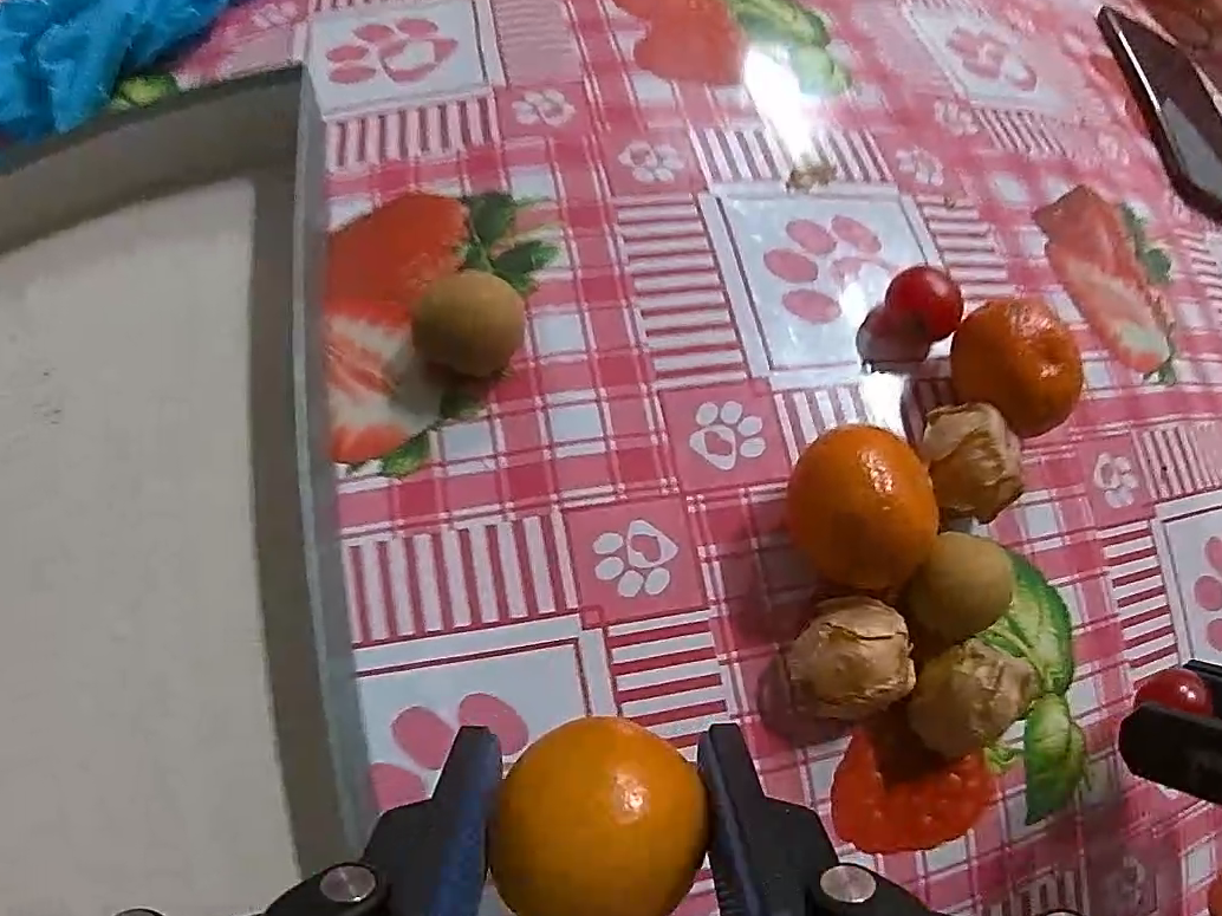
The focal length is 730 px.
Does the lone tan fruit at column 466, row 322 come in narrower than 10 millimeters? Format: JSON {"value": false}
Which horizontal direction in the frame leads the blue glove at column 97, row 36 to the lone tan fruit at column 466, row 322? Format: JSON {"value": "right"}
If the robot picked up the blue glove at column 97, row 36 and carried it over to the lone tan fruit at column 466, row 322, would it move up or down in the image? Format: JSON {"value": "down"}
